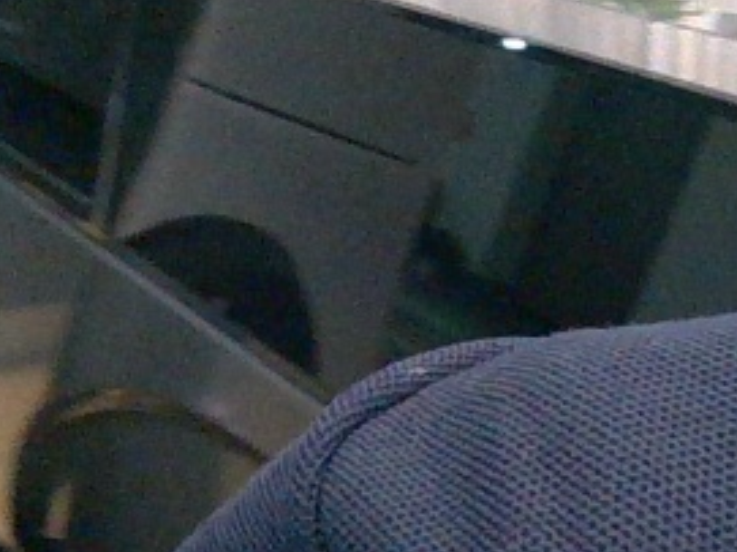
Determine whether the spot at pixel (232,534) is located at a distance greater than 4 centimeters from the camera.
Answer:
yes
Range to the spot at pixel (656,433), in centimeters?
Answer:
It's about 7.5 centimeters away.
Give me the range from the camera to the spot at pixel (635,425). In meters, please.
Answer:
The depth is 0.076 meters.
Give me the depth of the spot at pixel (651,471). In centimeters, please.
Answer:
About 7.3 centimeters.
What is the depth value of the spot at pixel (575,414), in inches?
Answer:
I'd estimate 3.1 inches.
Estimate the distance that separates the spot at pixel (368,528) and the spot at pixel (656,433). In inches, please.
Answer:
Estimated: 0.9 inches.
